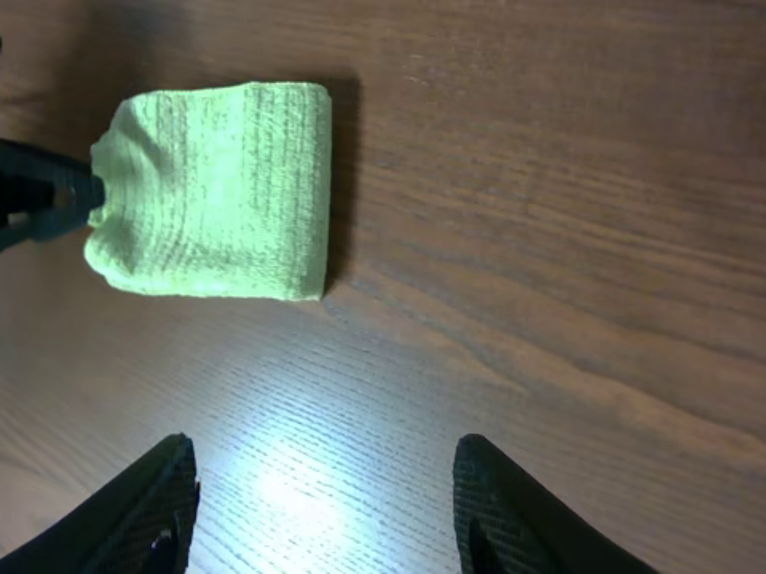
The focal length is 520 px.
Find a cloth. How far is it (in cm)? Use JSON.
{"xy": [213, 157], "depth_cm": 28.6}
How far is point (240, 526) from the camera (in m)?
0.308
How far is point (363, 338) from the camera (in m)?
0.285
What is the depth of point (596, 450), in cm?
24.0
